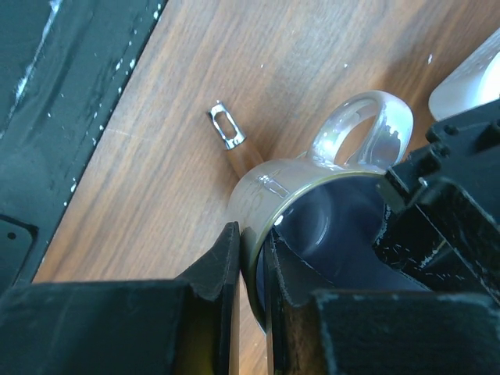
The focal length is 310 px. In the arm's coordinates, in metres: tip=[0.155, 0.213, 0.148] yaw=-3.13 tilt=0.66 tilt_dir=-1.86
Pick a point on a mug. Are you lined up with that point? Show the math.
Mug: at (325, 207)
Spot straight below the gripper: (220, 175)
Offset right in the picture ≈ 0.050 m
Offset up in the picture ≈ 0.000 m
Picture right, in the arm's axes = (cos(yaw), sin(yaw)) = (cos(-3.13), sin(-3.13)) = (-1.000, -0.012)
Picture up, in the arm's axes = (-sin(yaw), cos(yaw)) = (0.012, -1.000)
Move = offset right × picture right + offset up × picture up = 0.050 × (-1.000, -0.012) + 0.000 × (0.012, -1.000) = (-0.050, -0.001) m
Goal = tip + move = (0.155, 0.213) + (-0.050, -0.001) = (0.105, 0.212) m
Distance to move = √((-0.050)² + (-0.001)²) = 0.050 m
Lined up (within 0.02 m)? 0.050 ≥ 0.02, so no
